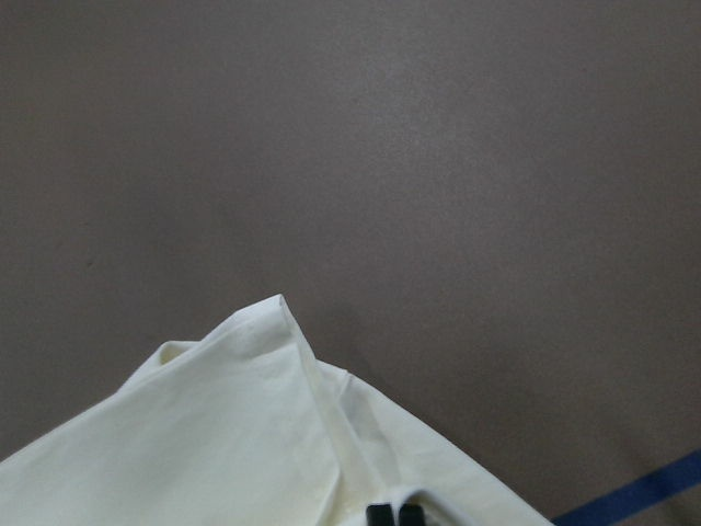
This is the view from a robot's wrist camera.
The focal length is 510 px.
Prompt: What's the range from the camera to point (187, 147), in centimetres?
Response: Depth: 26.0 centimetres.

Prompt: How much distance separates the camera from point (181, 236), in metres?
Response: The depth is 0.247 metres.

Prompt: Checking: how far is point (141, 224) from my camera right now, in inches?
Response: It's 9.9 inches away.

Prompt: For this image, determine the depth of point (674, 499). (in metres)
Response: The depth is 0.187 metres.

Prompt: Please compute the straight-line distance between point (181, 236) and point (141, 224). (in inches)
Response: They're about 0.9 inches apart.

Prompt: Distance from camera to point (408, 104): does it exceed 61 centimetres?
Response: No

